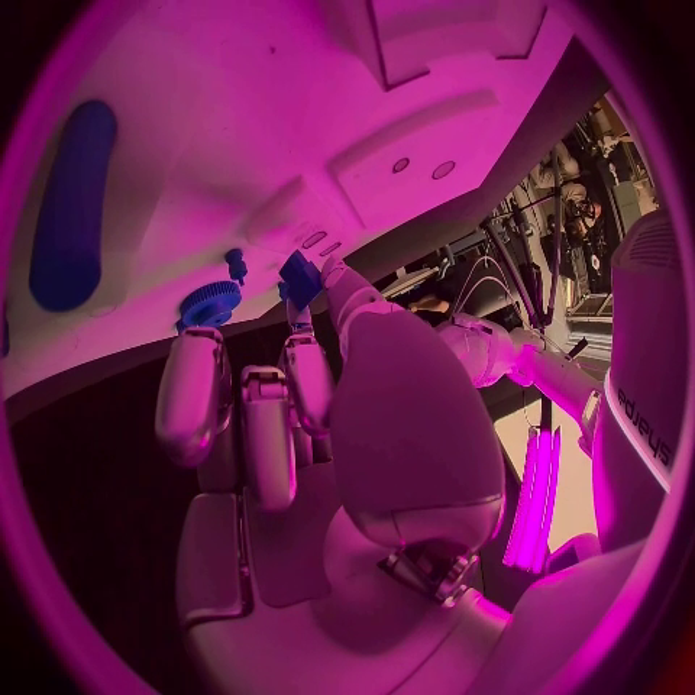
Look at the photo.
farther object (the spot at pixel (248, 207) | the spot at pixel (461, 190)): the spot at pixel (461, 190)
the spot at pixel (232, 287) rearward offset from the spot at pixel (303, 183): 2.5 inches
depth of the spot at pixel (301, 209): 4.4 inches
the spot at pixel (270, 174) distance from viewpoint: 3.2 inches
d(the spot at pixel (301, 209), the spot at pixel (461, 190)): 7.9 inches
